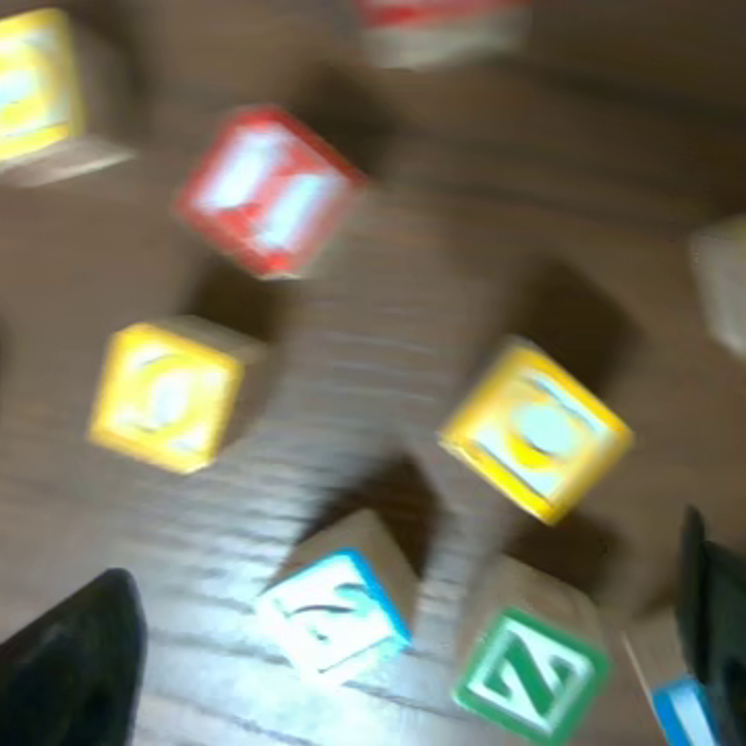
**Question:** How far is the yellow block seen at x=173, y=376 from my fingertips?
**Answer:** 3.6 inches

